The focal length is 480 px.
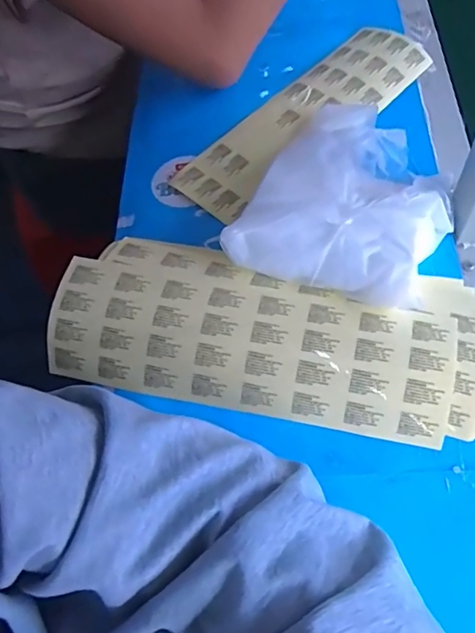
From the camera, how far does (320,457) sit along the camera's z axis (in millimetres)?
325

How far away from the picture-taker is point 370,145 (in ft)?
1.411

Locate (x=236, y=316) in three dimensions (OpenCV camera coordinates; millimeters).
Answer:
(0, 1, 352)

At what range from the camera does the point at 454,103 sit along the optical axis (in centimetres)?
50.0

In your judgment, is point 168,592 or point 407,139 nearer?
point 168,592

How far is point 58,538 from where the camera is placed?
0.697 feet

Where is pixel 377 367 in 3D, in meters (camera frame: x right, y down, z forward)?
(0.096, 0.035, 0.321)

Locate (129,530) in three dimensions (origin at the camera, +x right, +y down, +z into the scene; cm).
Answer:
(-4.9, 9.8, 22.0)

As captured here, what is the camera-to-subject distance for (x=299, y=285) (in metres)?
0.362

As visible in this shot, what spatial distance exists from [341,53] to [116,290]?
1.207 feet

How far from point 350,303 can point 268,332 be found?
64 millimetres

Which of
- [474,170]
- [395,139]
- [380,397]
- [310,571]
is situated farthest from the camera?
[395,139]

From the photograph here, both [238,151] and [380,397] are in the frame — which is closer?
[380,397]

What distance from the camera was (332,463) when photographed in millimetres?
322

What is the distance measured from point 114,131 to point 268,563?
1.955ft

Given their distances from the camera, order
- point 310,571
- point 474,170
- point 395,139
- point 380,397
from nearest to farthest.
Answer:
point 310,571
point 380,397
point 474,170
point 395,139

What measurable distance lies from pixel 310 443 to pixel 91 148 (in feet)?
1.688

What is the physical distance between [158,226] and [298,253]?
0.481ft

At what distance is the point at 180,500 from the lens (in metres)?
0.232

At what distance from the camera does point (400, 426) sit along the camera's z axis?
1.038 feet

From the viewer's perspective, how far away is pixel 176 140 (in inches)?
19.58

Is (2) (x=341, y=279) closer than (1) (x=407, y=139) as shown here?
Yes
